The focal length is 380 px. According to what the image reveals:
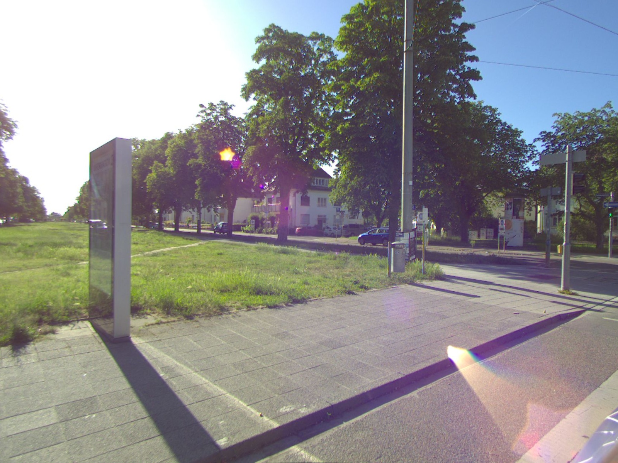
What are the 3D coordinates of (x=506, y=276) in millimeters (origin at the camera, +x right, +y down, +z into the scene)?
(5691, 1251, 11040)

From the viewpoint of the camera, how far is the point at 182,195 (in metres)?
42.2

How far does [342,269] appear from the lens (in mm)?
11633

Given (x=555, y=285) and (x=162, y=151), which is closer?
(x=555, y=285)

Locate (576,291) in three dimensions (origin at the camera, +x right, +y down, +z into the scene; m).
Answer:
(6.30, 1.35, 9.00)

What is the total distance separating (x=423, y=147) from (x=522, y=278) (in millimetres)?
7500

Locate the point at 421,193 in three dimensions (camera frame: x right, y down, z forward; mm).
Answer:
(9709, -3112, 32936)

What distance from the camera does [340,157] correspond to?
17.2m

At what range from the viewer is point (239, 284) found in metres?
8.14

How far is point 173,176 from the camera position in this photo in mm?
48998

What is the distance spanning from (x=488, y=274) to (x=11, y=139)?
3839 centimetres

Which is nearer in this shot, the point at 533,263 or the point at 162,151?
the point at 533,263

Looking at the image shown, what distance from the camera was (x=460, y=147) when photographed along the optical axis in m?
16.1

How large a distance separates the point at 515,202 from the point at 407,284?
23.9 meters

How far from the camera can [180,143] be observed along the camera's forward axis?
1686 inches

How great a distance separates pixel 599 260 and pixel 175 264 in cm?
1914

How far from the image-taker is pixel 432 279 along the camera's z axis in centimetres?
988

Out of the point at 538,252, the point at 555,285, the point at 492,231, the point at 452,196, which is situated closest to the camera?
the point at 555,285

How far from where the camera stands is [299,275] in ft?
33.4

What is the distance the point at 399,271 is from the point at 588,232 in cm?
4403

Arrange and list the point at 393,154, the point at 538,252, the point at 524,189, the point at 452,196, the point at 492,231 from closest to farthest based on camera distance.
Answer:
the point at 393,154, the point at 538,252, the point at 524,189, the point at 452,196, the point at 492,231

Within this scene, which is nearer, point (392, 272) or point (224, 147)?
point (392, 272)

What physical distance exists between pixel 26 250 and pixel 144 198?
142 feet
